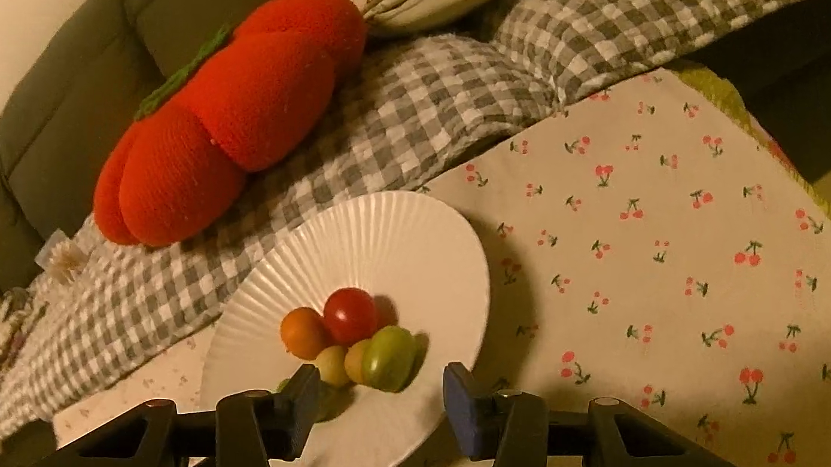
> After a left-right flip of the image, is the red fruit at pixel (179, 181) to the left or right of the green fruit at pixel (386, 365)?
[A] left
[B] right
[B] right
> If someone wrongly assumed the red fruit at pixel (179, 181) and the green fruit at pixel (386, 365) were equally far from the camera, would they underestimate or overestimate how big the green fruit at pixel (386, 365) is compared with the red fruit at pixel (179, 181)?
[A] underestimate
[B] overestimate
[B] overestimate
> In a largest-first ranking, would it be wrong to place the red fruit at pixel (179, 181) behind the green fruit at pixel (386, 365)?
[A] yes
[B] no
[A] yes
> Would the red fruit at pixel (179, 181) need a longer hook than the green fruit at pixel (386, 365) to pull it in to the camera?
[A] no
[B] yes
[B] yes
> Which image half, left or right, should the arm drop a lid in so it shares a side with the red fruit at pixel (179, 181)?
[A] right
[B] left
[B] left
